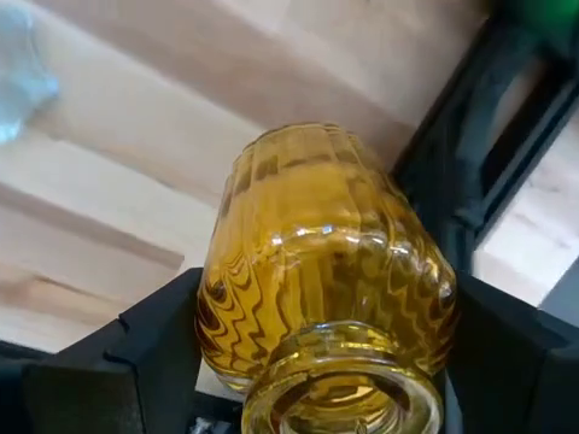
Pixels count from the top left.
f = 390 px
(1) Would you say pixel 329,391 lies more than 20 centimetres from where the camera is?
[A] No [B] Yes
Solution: [A] No
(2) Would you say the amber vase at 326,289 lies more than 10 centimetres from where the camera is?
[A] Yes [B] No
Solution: [B] No
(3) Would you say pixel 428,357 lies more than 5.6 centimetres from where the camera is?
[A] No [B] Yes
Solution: [B] Yes
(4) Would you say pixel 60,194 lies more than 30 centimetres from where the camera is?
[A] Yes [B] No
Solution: [B] No
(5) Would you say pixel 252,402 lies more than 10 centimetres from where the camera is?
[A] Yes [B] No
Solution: [B] No
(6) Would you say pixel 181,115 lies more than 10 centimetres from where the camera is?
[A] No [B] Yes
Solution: [B] Yes
